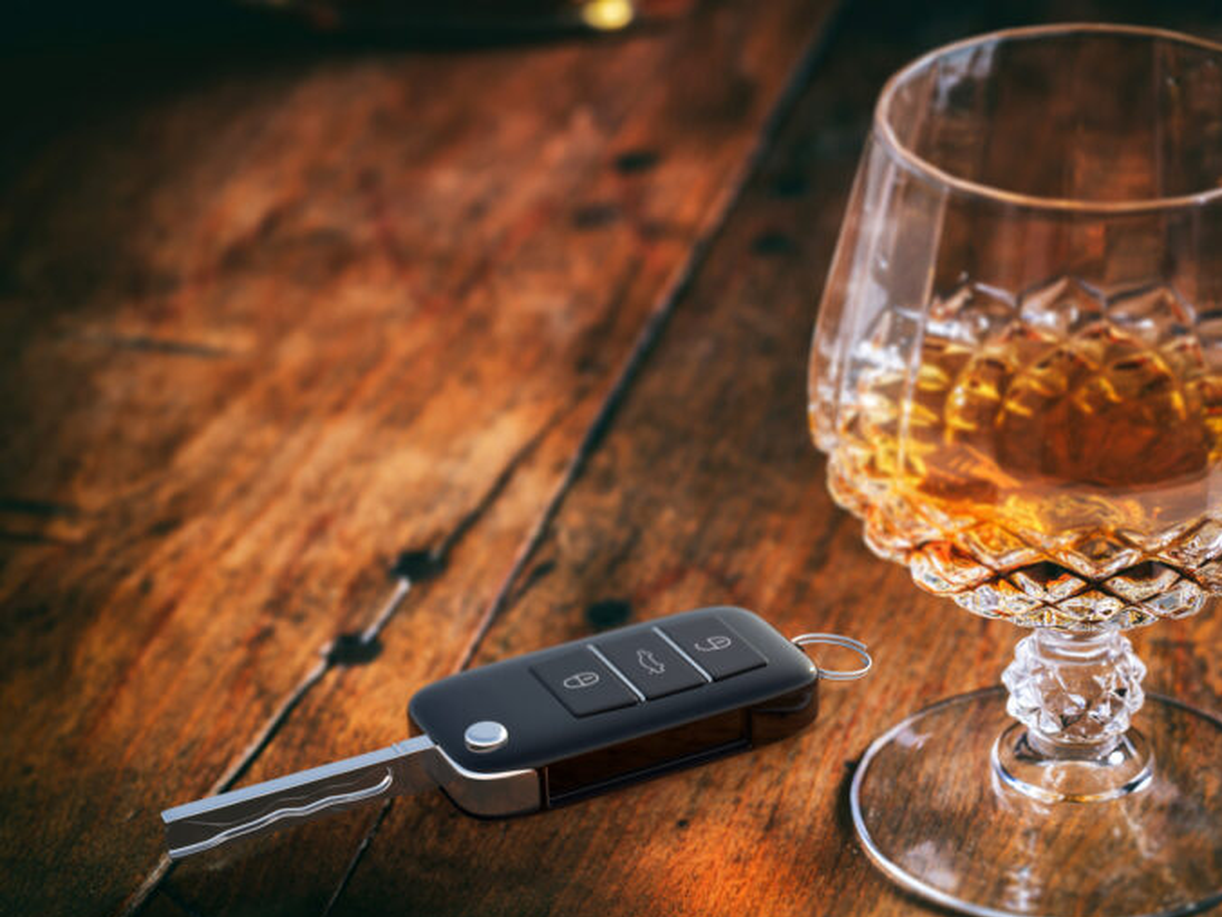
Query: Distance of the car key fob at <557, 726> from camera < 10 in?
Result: No.
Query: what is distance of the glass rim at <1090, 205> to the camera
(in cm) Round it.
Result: 35 cm.
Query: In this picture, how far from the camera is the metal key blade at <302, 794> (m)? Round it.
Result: 0.40 m.
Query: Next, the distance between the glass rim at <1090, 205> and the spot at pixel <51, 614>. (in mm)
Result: 205 mm.
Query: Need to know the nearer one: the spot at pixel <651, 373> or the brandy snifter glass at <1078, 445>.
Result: The brandy snifter glass at <1078, 445>.
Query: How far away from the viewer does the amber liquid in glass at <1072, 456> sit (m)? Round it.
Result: 0.39 m.
